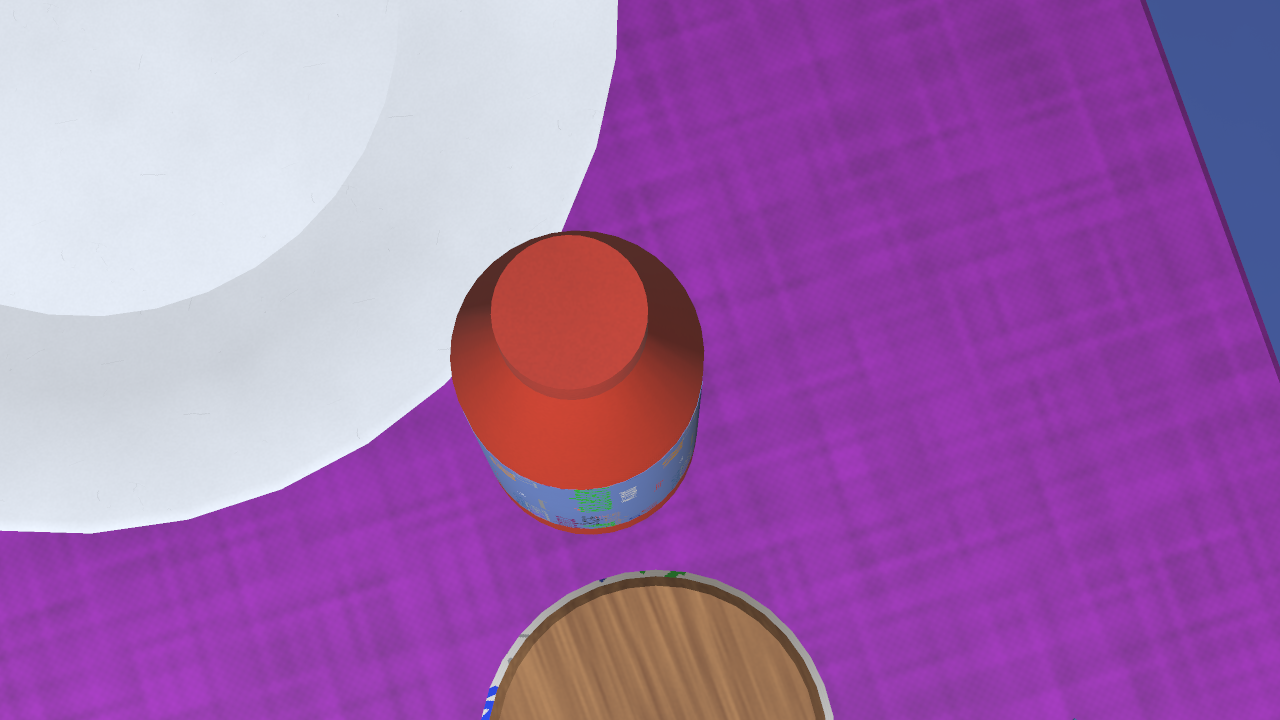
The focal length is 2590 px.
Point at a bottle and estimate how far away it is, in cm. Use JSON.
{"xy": [581, 379], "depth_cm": 49.1}
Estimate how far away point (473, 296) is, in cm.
53.7
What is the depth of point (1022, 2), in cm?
66.6
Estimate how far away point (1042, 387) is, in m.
0.65
